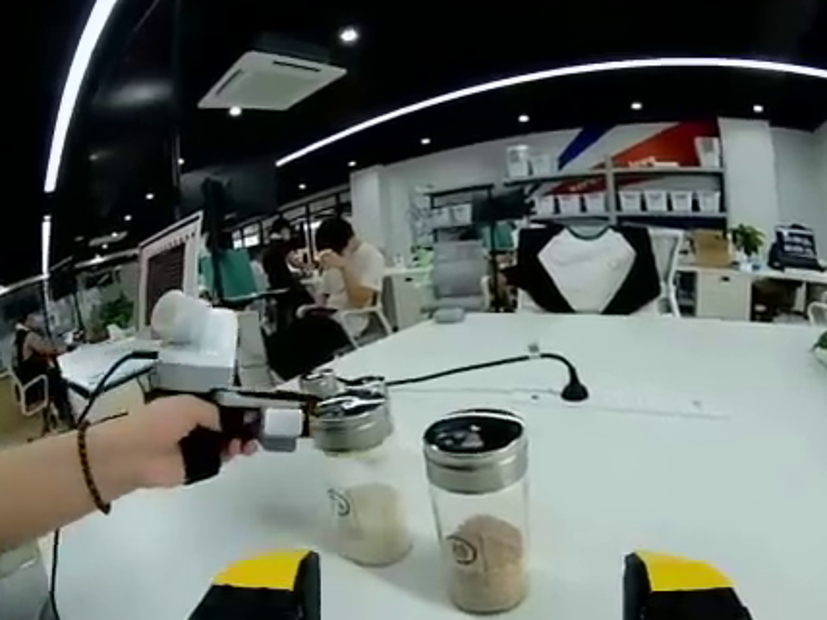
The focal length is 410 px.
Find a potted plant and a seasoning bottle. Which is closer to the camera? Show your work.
Potted plant: pixel (748, 238), depth ≈ 240.1 cm
Seasoning bottle: pixel (472, 447), depth ≈ 19.0 cm
Depths: 19.0 < 240.1
Closer to the camera: seasoning bottle
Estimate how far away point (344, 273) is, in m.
2.055
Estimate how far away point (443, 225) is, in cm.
564.6
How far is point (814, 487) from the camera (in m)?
0.266
